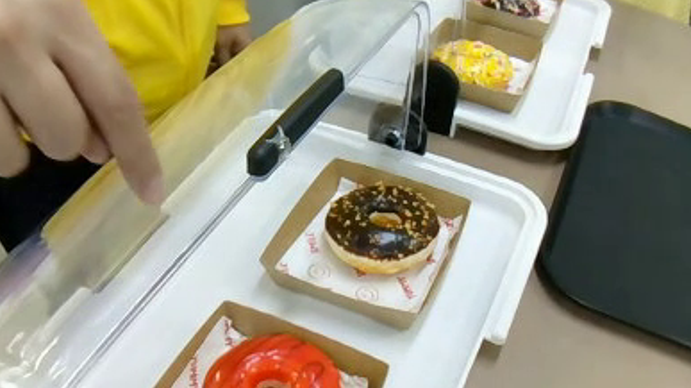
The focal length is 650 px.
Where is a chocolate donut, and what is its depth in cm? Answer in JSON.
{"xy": [382, 227], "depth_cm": 51.5}
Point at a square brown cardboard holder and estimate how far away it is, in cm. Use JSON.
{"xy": [449, 204], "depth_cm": 55.3}
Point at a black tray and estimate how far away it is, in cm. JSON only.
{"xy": [668, 240], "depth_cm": 56.0}
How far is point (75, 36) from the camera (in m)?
0.216
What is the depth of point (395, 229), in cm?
51.0
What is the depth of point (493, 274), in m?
0.523
